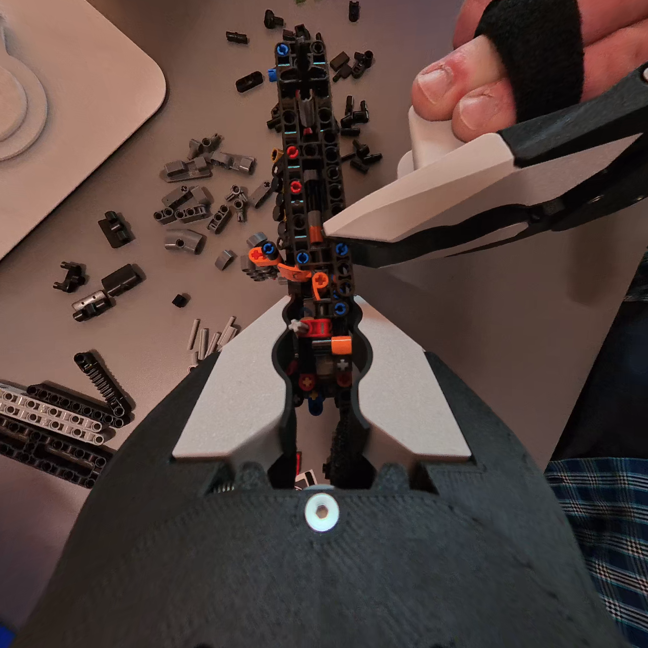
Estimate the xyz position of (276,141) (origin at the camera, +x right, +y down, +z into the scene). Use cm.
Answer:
(-3.9, -15.1, 22.5)

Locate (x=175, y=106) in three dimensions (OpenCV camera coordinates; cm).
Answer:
(-12.0, -17.6, 22.0)

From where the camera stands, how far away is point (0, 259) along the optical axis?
0.203 metres

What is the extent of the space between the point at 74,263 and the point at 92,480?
0.521ft

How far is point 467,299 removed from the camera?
0.230 m

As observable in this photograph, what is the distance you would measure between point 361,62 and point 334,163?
188 mm

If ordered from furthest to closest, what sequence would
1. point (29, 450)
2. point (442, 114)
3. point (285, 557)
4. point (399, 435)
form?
1. point (29, 450)
2. point (442, 114)
3. point (399, 435)
4. point (285, 557)

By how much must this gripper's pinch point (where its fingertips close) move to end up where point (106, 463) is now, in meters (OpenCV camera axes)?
(-0.156, 0.115, 0.043)

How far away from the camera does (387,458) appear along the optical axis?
6.7cm

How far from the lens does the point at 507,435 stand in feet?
0.218

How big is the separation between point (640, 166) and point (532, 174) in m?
0.044

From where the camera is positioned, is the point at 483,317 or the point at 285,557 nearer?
the point at 285,557

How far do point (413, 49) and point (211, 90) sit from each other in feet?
0.585

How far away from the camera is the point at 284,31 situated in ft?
0.719

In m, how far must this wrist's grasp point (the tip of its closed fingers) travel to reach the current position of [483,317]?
0.156

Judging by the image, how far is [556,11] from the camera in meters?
0.080

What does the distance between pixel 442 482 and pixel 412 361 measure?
38mm

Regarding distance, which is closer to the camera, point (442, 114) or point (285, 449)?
point (285, 449)

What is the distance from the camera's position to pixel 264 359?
0.090 metres

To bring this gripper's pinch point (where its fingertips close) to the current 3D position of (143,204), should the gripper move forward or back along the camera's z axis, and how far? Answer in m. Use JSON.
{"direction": "forward", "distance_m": 0.063}

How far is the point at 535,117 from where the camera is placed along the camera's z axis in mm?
91

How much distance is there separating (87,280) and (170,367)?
0.300 feet

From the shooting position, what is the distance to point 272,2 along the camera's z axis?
0.758 feet

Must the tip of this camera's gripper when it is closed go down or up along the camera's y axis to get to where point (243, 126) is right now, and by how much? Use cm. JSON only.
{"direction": "up", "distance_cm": 14.7}

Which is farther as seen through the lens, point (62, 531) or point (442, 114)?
point (62, 531)

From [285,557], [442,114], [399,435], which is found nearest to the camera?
[285,557]

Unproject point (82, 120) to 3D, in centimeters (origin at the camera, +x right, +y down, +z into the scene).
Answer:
(-18.7, -15.7, 21.1)
